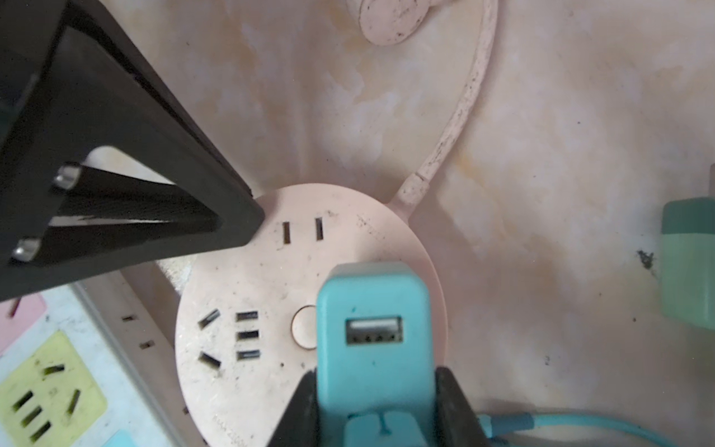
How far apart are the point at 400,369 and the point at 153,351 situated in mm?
122

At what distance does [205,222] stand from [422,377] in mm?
88

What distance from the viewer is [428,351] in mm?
84

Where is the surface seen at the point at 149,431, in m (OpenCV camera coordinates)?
(-0.072, 0.067, 0.146)

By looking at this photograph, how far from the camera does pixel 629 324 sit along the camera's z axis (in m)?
0.159

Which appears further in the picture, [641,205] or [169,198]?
[641,205]

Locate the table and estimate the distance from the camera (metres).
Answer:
(611, 31), 0.167 metres

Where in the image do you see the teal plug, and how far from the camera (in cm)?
[372, 309], 8.5 cm

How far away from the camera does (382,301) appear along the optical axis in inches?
3.34

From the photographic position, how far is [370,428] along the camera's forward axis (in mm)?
79

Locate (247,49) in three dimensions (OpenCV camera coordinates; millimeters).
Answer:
(-55, -83, 185)

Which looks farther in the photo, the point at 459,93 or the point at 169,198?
the point at 459,93

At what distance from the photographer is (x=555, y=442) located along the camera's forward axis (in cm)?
16.0

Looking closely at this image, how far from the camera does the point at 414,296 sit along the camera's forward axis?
0.085 meters

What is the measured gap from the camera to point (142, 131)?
0.092 meters

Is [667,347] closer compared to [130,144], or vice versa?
[130,144]

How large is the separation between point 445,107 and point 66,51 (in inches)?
5.55

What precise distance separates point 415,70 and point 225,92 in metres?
0.095

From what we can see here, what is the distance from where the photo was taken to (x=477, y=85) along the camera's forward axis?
168mm
